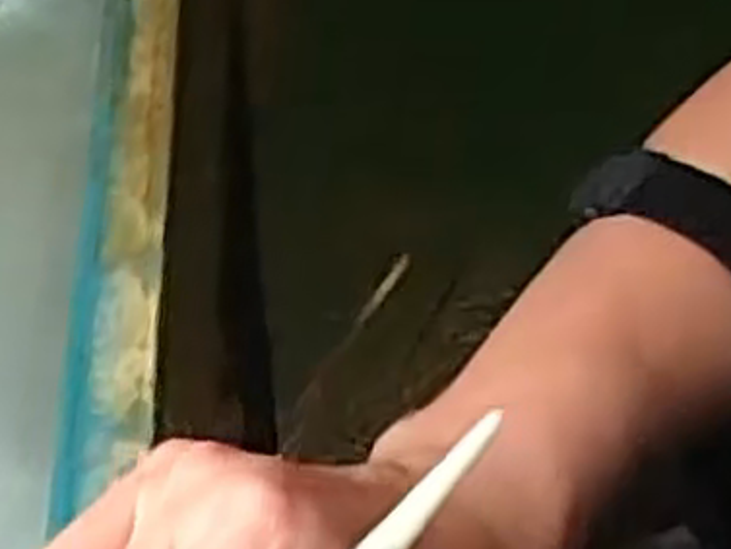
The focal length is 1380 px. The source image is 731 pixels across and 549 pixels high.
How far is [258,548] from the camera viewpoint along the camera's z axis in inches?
9.76

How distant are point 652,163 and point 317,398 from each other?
2.910 feet

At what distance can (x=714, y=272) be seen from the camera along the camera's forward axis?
356 millimetres

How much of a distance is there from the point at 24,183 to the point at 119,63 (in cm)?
35.8

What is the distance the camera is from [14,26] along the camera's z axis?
26.37 inches

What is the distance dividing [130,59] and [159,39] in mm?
11

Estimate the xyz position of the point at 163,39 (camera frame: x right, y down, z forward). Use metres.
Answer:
(-0.059, -0.069, 0.396)

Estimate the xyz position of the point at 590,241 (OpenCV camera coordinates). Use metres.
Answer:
(0.058, -0.009, 0.372)

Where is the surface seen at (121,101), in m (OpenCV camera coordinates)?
(-0.069, -0.048, 0.381)

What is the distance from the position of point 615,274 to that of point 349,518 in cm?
12.1

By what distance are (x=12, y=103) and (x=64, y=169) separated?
0.05 meters

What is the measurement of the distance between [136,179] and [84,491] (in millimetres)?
89

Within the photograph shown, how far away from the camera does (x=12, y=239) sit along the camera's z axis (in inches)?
29.02

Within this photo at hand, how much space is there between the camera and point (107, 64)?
0.39 meters

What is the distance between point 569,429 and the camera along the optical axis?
1.079 ft

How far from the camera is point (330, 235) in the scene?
1347 millimetres

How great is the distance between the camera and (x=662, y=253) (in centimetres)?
35.9

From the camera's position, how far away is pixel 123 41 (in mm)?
391
